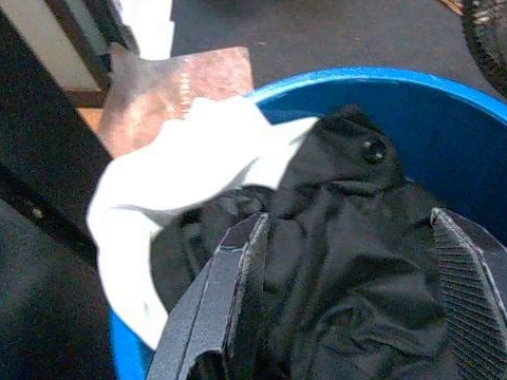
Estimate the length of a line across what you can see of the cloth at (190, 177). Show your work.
Physical size: about 16.0 cm
Edge pixels: (104, 292), (248, 102)
Size in pixels = sqrt((248 - 104)^2 + (292 - 102)^2) = 238 px
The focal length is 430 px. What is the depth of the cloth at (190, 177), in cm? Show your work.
Distance from the camera = focal length * physical size / size in pixels = 430 * 16.0 / 238 = 28.9 cm
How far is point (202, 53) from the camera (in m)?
1.067
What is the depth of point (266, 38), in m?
1.082
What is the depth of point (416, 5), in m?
1.117
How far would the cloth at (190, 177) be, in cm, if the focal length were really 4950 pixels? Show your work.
Distance from the camera = focal length * physical size / size in pixels = 4950 * 16.0 / 238 = 332.8 cm
